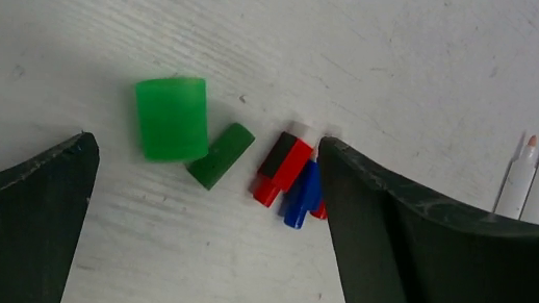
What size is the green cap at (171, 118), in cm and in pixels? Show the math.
True size ≈ 3.2 cm
Endpoints: (170, 78), (173, 160)
Size in pixels = √((173 − 170)² + (160 − 78)²) = 82 px
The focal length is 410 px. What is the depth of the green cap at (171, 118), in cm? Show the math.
Distance = focal length × true size ÷ size in pixels = 410 × 3.2 ÷ 82 = 16.0 cm
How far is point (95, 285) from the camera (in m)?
0.168
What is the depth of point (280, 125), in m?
0.190
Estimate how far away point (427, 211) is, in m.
0.079
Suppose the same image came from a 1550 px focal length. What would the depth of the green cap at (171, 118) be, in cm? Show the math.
Distance = focal length × true size ÷ size in pixels = 1550 × 3.2 ÷ 82 = 60.5 cm
